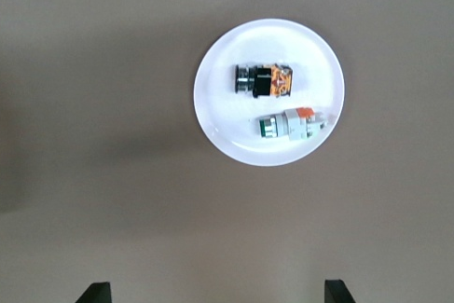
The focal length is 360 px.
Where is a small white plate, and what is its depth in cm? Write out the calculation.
Position in the image: (221, 117)
Edge pixels: (215, 146), (322, 39)
Size in the image = sqrt((322 - 215)**2 + (146 - 39)**2) = 151 px
Physical size ~ 18.7 cm
Depth = focal length * physical size / size in the image = 360 * 18.7 / 151 = 44.6 cm
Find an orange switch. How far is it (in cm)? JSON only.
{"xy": [261, 80], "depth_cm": 42.6}
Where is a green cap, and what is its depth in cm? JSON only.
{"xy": [288, 125], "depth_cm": 44.2}
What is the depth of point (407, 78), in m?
0.456
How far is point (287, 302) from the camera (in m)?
0.616
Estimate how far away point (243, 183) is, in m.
0.515
